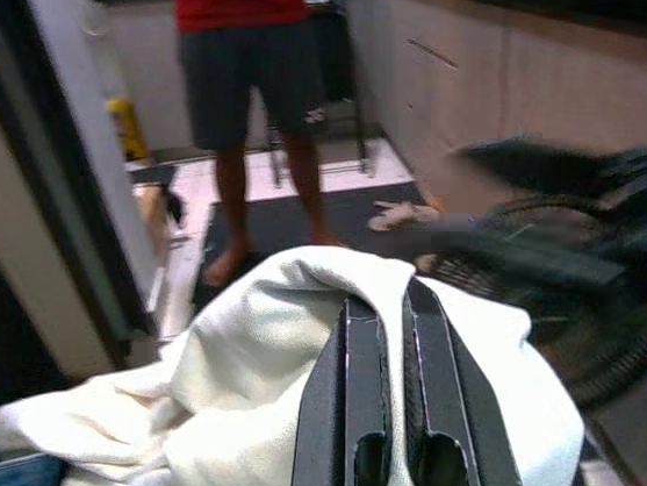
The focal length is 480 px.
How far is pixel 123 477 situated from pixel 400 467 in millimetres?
207

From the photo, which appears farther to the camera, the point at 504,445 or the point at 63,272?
the point at 63,272

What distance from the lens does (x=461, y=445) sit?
0.07 metres

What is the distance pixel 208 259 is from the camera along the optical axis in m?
1.44

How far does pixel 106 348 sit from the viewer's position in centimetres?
103.6

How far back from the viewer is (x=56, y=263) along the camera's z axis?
36.53 inches

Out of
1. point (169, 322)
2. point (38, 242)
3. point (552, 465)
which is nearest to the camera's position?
point (552, 465)

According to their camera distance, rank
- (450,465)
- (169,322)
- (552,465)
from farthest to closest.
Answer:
(169,322), (552,465), (450,465)

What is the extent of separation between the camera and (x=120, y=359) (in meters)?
1.06

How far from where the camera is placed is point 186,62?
1.12 metres

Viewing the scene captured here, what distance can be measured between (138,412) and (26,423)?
0.07 meters

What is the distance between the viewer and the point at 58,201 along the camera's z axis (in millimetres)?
914

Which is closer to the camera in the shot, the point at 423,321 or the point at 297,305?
the point at 423,321

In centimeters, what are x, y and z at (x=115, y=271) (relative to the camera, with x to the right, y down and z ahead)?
(-46.7, 6.4, 106.4)

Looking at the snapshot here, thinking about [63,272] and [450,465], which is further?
[63,272]

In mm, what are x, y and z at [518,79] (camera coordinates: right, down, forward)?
(436, -366, 1053)

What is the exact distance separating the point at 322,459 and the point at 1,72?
3.219ft

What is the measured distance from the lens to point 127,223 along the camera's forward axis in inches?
43.94

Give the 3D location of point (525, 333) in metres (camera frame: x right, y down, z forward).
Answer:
(0.047, 0.021, 0.112)

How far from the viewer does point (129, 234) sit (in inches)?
44.27

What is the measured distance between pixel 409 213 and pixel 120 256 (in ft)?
2.96

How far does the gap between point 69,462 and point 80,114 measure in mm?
887

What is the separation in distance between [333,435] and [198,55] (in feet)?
3.82
